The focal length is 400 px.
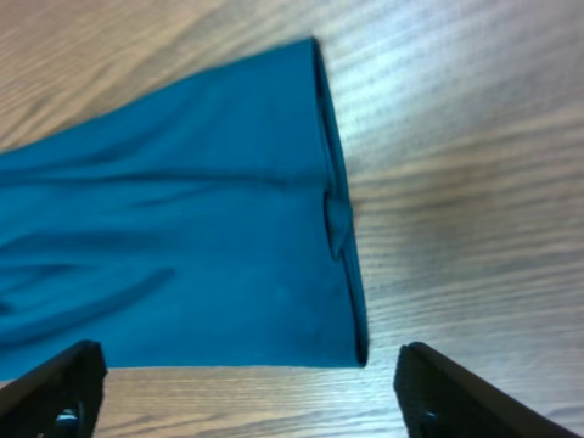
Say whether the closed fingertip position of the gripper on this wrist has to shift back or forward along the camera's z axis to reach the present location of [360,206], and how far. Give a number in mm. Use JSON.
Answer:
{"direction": "forward", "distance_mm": 150}

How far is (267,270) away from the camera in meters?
0.264

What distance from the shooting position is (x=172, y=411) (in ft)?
1.088

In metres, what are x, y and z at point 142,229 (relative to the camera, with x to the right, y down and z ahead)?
(-0.108, 0.007, 0.276)

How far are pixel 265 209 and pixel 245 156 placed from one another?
36 millimetres

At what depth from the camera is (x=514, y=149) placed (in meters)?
0.217

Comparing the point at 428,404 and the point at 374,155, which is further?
the point at 374,155

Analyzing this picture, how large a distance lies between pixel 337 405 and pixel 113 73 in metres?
0.284

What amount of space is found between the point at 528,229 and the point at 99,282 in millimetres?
294

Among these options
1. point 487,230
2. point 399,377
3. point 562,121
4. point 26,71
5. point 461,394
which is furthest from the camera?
point 26,71

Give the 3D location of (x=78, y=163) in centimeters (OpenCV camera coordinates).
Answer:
(-16.2, -4.2, 28.2)

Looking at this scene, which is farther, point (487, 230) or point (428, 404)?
point (487, 230)

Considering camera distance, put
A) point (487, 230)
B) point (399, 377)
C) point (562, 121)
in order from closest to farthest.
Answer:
1. point (399, 377)
2. point (562, 121)
3. point (487, 230)

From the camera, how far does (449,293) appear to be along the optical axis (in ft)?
0.800

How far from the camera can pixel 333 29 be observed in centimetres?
22.3

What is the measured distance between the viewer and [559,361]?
0.238 m

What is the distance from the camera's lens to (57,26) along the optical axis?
26.7 cm

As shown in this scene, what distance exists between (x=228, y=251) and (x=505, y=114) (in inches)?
6.98

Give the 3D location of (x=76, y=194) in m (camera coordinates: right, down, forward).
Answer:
(-0.164, -0.019, 0.283)

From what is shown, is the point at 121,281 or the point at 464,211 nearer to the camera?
the point at 464,211

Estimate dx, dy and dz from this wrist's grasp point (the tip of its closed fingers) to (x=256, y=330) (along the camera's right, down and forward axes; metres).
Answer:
(-0.016, 0.045, 0.186)

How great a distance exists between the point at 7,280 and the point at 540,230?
0.402m

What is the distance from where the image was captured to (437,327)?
251 mm

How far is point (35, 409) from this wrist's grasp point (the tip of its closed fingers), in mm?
46

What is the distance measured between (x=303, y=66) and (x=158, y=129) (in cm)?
10.6

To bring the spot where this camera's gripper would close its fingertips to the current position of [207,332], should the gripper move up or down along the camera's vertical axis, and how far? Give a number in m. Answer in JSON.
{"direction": "down", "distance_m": 0.050}

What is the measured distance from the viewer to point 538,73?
0.675 ft
